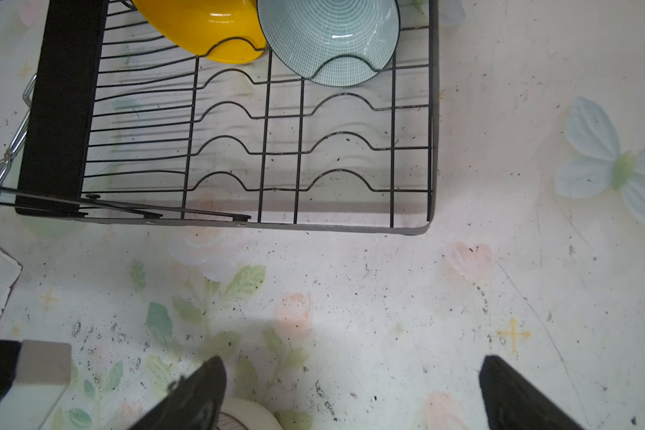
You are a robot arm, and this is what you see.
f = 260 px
**tcp to the teal bowl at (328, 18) along the approach axis, how far
Use centimetres.**
23.8 centimetres.

**How far does the hand have to reach forward to get level with the dish rack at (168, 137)? Use centimetres.**
26.1 centimetres.

**How much left-right adjustment before the fingers are lined up with the dish rack? Use centimetres.**
21.8 centimetres left.

**lateral offset of the teal bowl from the gripper fingers? Use centimetres.**
2.0 centimetres left.

